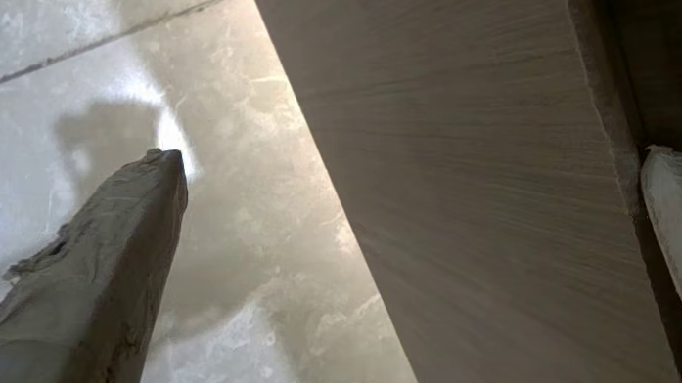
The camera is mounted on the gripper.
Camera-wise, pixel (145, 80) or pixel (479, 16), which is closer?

Pixel (479, 16)

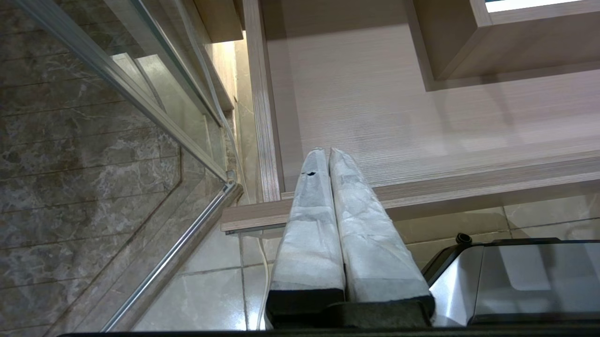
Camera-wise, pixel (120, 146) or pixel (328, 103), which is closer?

Pixel (328, 103)

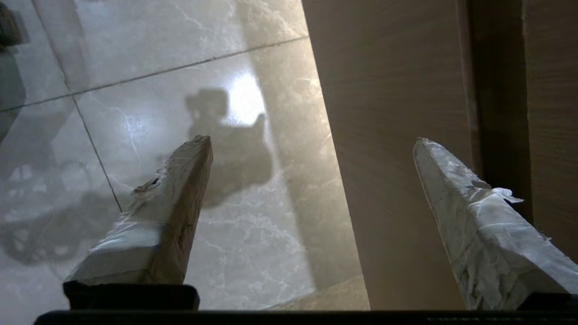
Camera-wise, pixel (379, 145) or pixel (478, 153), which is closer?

Pixel (478, 153)

